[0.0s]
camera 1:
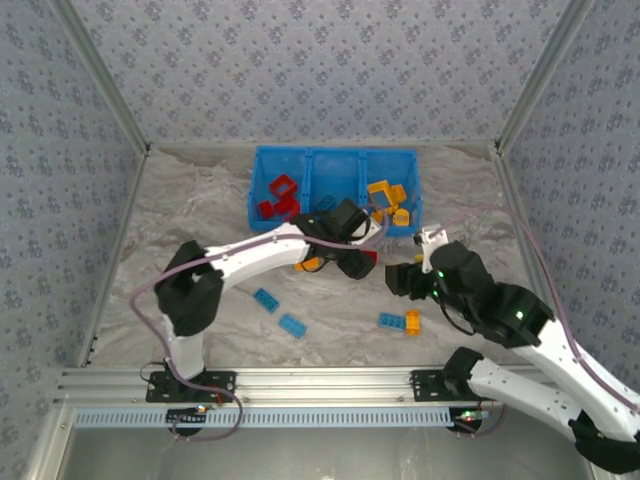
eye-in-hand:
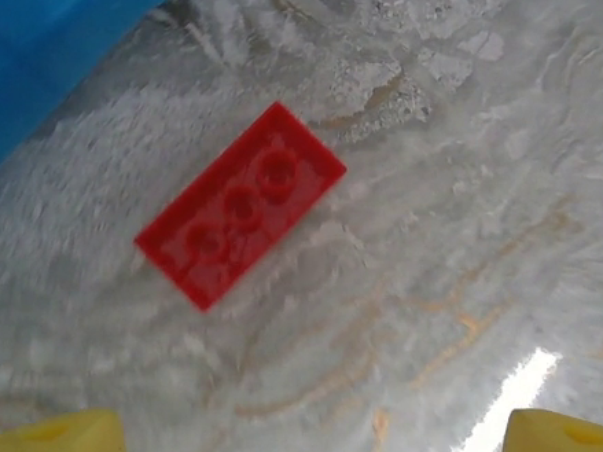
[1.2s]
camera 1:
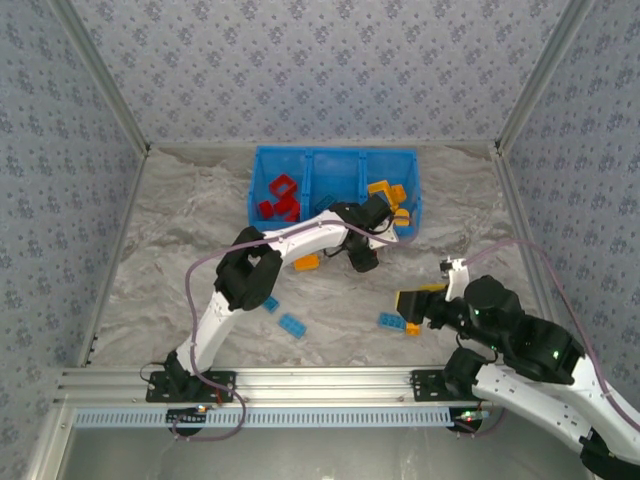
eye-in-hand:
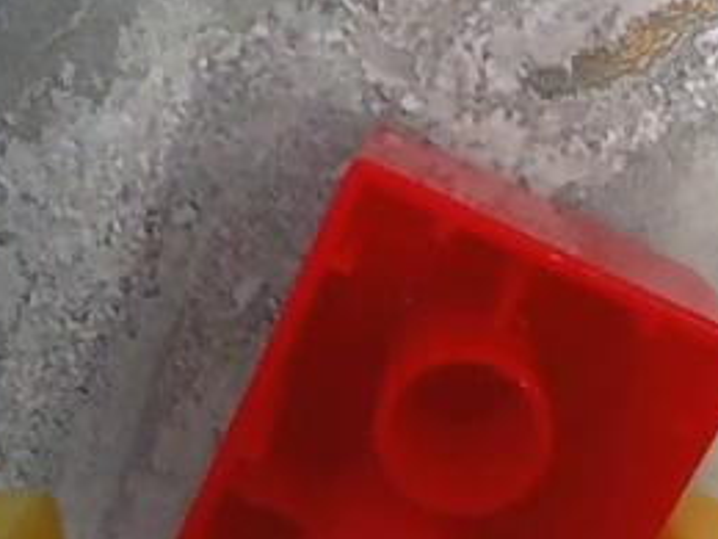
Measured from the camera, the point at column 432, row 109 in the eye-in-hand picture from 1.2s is 10cm away.
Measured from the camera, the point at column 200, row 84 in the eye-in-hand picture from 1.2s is 10cm away.
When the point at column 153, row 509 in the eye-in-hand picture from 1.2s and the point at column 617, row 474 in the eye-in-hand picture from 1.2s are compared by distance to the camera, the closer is the point at column 617, row 474 in the eye-in-hand picture from 1.2s.
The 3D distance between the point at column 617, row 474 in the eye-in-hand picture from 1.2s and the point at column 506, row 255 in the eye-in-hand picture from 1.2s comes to 2cm.
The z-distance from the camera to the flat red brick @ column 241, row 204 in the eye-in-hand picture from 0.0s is 17cm.
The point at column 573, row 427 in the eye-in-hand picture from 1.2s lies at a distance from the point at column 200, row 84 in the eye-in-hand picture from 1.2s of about 4cm.
